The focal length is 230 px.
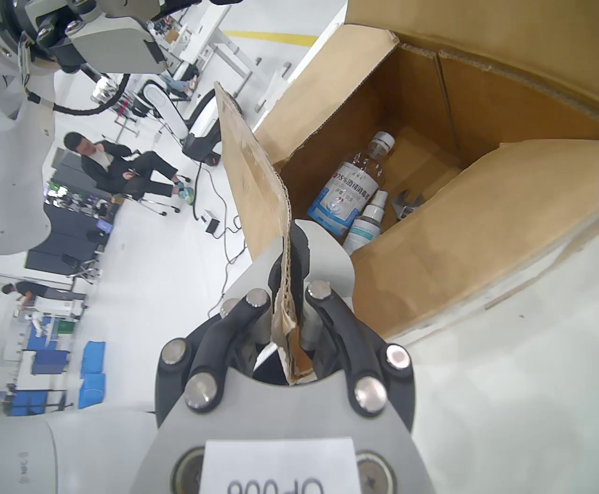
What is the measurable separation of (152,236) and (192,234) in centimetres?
103.0

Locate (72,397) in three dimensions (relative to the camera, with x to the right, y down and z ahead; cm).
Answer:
(-350.3, 257.3, 315.0)

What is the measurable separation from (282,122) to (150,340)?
8.382ft

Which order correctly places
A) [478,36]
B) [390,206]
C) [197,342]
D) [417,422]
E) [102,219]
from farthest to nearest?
[102,219] > [390,206] > [417,422] > [478,36] > [197,342]

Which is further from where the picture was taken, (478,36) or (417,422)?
(417,422)

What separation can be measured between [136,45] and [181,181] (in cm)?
259.2

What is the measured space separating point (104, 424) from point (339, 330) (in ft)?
1.62

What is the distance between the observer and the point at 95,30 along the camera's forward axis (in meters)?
0.09

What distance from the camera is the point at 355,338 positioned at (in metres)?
0.07

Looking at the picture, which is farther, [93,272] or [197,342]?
[93,272]

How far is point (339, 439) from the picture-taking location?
47 millimetres

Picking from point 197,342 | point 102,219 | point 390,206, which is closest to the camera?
point 197,342

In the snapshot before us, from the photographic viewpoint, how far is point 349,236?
0.964 feet

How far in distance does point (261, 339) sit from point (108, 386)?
3.54 meters

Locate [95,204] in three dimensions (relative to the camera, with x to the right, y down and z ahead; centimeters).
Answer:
(-396.0, -62.0, 429.3)

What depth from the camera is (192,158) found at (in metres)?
1.97

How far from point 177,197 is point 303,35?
202.3 cm

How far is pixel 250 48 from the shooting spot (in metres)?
2.58

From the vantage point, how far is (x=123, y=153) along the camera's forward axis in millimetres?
2153

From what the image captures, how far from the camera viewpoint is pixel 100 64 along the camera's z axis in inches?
4.00

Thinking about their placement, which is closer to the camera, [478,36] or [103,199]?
[478,36]

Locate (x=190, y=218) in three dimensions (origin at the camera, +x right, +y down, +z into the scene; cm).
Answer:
(-103.6, -17.7, 223.7)

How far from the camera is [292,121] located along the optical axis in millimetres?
248
